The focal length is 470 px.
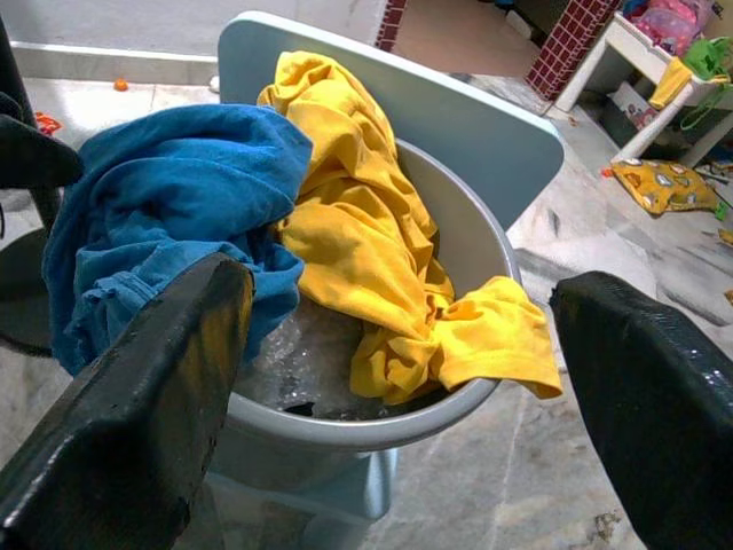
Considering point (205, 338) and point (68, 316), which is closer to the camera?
point (205, 338)

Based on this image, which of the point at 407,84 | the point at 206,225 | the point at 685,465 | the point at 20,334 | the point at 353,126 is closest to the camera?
the point at 685,465

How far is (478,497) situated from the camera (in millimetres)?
902

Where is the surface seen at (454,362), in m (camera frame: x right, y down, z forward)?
(0.067, 0.070, 0.353)

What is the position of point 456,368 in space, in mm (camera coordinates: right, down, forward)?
(68, 74, 349)

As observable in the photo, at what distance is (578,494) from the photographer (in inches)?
37.90

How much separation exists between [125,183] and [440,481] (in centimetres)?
83.0

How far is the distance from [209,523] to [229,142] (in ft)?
2.349

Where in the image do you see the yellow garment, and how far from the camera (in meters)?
[354, 252], 0.365 meters

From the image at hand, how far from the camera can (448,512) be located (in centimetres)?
87.0

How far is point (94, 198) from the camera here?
28.7cm

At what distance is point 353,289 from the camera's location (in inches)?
14.16

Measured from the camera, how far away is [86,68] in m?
1.303

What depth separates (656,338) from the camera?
2.72 inches

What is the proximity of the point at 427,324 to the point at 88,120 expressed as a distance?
1247mm

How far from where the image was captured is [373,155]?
42.1cm

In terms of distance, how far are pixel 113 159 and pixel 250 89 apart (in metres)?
0.248

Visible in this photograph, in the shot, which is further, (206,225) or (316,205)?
(316,205)
